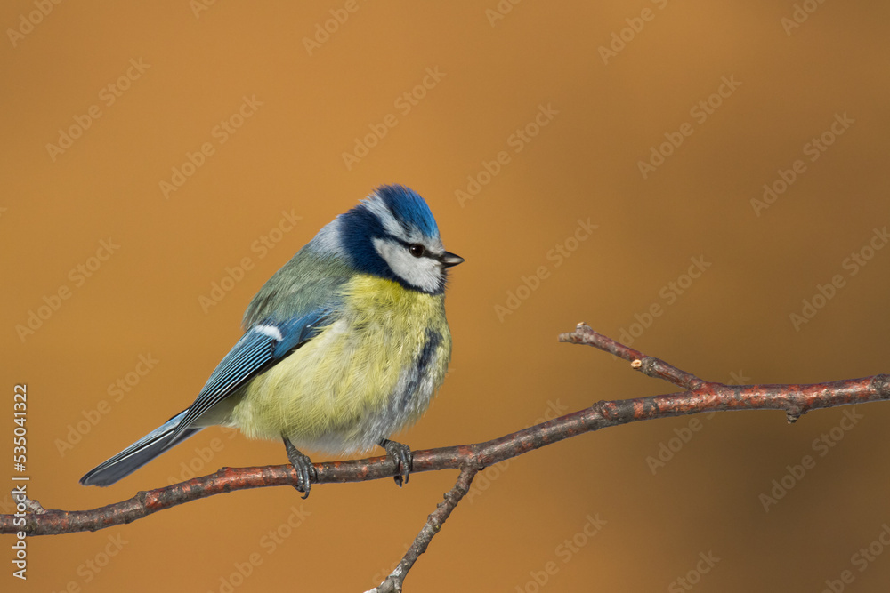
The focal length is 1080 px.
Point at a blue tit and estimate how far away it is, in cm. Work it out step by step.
Position in the image: (331, 346)
Opposite edges: (85, 484), (440, 244)
Apparent span = sqrt((440 - 85)**2 + (484 - 244)**2) = 429 px
True span ~ 10.6 cm
Depth = focal length * true span / apparent span = 1080 * 10.6 / 429 = 26.7 cm
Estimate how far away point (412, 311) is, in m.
0.269
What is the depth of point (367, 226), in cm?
27.6
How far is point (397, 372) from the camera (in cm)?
26.1
